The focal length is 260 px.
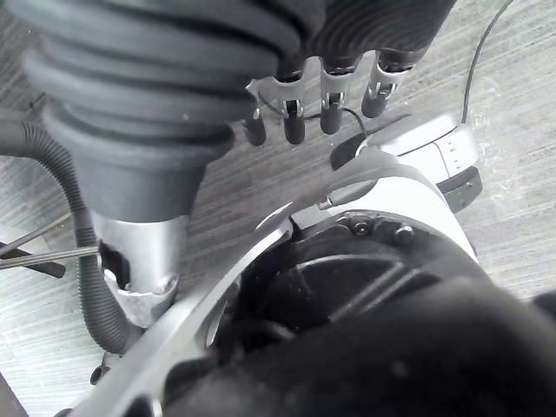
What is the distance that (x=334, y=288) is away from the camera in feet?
0.205

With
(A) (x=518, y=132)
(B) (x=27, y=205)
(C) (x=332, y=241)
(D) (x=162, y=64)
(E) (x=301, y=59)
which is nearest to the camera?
(D) (x=162, y=64)

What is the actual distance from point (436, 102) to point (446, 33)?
0.133 metres

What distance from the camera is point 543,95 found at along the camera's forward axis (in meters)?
0.510

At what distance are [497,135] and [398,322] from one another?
693 mm

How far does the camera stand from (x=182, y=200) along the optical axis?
0.218 feet

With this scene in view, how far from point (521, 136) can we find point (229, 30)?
72.8 cm

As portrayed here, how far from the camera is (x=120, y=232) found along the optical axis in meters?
0.069

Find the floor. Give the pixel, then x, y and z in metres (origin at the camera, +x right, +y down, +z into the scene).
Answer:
[522,174], at (0.527, -0.094, 0.549)

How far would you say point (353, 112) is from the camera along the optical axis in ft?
1.990

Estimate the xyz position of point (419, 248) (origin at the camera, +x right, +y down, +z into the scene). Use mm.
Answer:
(35, 7, 62)

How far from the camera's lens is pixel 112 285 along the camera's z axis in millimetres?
82

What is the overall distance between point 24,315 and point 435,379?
66.72 inches

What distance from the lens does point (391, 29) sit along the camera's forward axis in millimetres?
76

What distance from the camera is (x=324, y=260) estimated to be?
0.206 feet

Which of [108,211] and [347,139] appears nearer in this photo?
[108,211]

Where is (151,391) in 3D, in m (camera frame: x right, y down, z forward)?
(-0.025, 0.036, 0.055)

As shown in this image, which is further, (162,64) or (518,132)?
(518,132)
